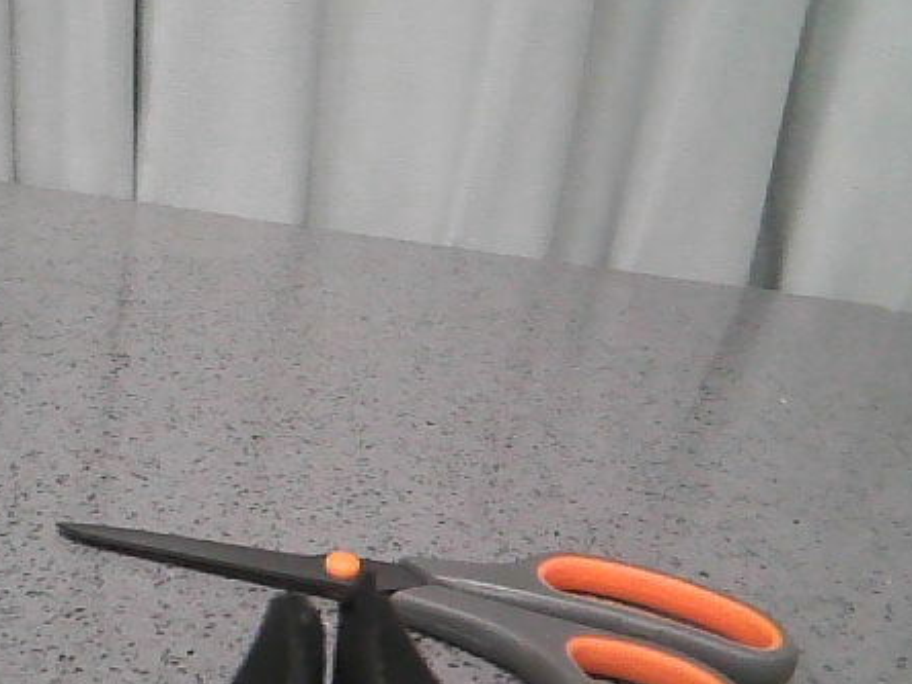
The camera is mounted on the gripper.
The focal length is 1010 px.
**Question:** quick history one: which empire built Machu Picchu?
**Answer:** the Inca Empire

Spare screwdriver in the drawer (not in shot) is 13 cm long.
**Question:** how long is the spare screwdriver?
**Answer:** The spare screwdriver is 13 cm long.

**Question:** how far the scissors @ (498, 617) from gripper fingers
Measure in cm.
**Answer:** 15.9cm

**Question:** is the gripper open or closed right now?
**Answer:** The gripper looks almost fully closed, with just a thin gap between the fingertips.

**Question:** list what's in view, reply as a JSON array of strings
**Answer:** ["scissors", "speckled grey tabletop", "pale curtain", "black gripper fingers"]

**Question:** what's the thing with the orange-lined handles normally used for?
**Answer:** cutting paper, fabric and similar

